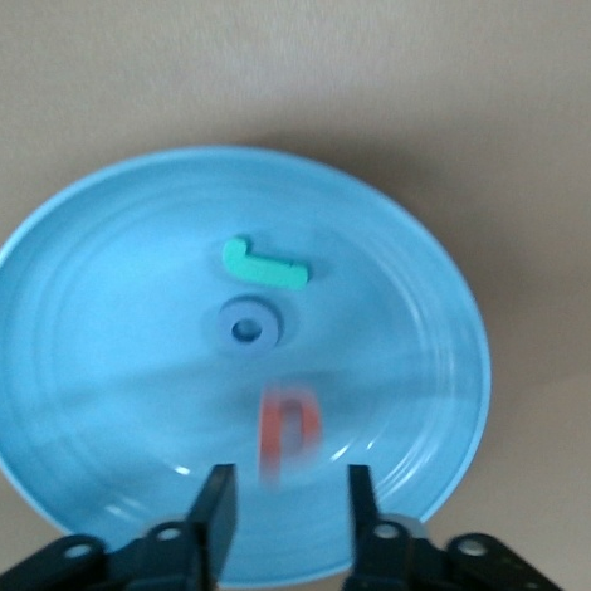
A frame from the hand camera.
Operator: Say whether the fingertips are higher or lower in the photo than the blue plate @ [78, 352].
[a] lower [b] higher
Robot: a
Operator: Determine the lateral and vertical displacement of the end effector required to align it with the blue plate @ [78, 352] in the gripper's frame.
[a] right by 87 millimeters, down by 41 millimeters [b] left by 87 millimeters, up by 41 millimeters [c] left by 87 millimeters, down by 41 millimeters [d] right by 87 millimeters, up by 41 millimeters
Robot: b
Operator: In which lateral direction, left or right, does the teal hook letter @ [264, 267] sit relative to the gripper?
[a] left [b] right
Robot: a
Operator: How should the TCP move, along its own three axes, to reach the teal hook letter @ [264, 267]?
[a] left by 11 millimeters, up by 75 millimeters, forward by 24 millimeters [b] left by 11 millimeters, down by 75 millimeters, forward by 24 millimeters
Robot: a
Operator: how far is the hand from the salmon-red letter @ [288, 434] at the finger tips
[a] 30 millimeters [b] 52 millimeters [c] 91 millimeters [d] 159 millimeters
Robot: b
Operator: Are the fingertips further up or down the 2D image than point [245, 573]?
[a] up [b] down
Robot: a
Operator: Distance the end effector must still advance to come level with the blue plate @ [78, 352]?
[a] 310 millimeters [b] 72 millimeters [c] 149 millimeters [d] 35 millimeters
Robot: d
